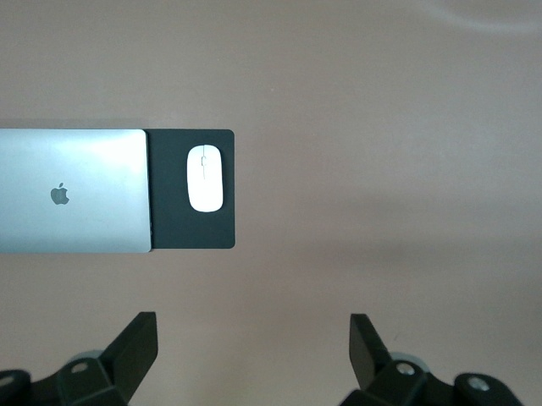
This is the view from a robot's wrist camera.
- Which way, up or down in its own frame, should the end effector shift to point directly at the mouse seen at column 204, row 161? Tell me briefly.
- Move up.
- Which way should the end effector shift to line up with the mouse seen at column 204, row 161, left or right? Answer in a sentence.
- The mouse seen at column 204, row 161 lies to the gripper's left.
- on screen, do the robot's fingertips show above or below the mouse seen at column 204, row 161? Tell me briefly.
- The robot's fingertips appear below the mouse seen at column 204, row 161 in the shot.
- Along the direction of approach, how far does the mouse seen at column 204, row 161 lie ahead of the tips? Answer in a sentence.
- The forward offset of the mouse seen at column 204, row 161 from the gripper's fingertips along the gripper's axis is 400 mm.
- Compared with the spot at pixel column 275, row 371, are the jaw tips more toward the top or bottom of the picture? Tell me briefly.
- The jaw tips are closer to the top edge than the spot at pixel column 275, row 371.
